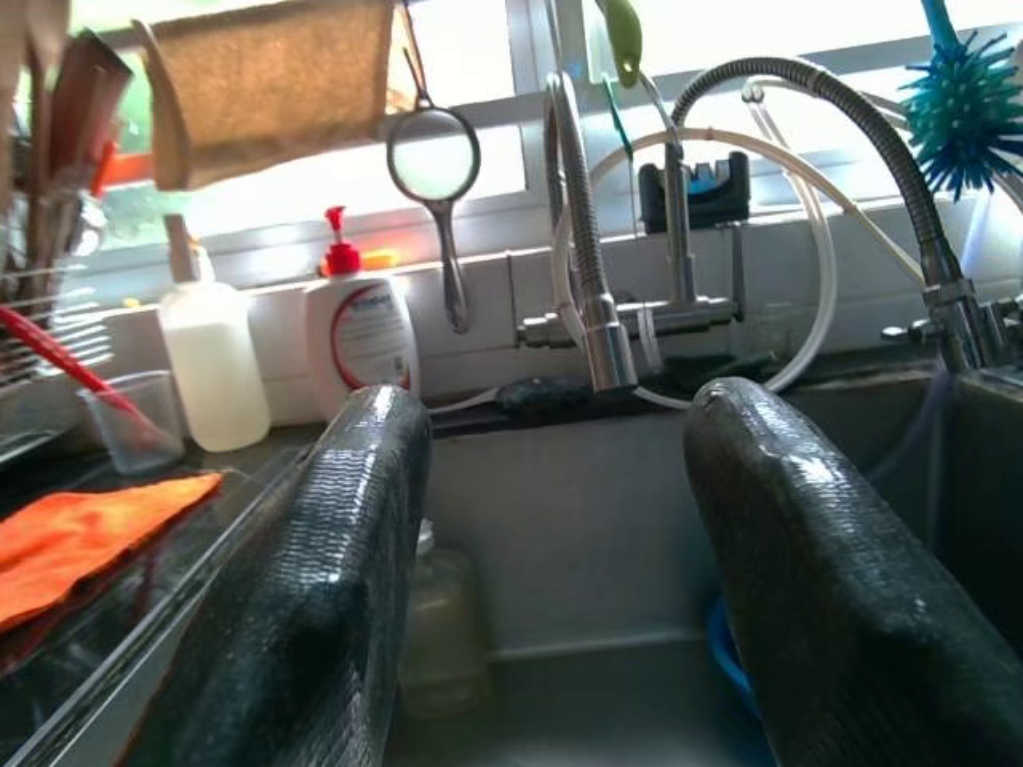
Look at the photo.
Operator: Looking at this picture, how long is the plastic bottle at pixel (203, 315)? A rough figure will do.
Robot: Maybe 18 cm.
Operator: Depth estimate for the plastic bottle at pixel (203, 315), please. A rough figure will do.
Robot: 52 cm, roughly.
